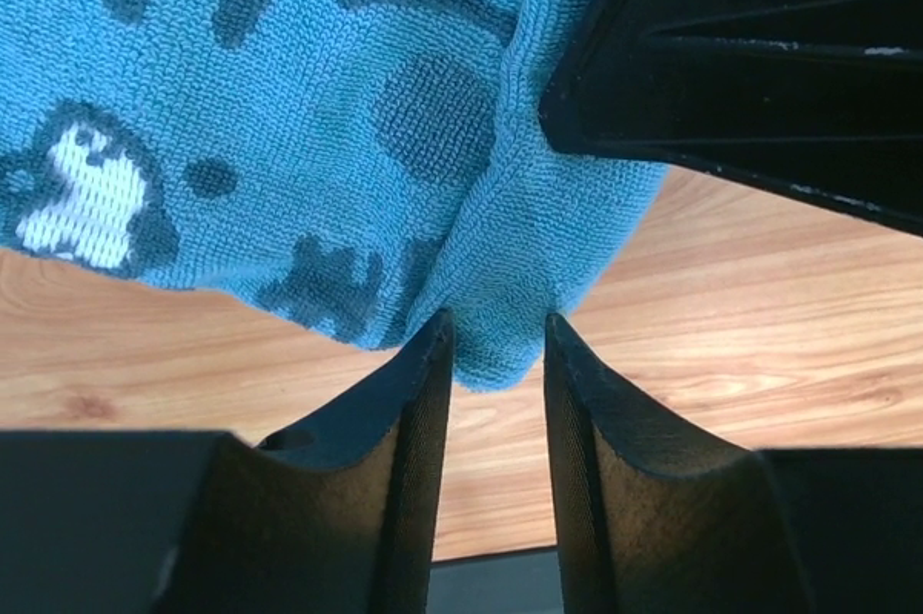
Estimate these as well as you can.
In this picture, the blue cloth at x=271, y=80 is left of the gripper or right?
Left.
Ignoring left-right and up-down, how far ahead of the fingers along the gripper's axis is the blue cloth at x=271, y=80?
Approximately 0.021 m.
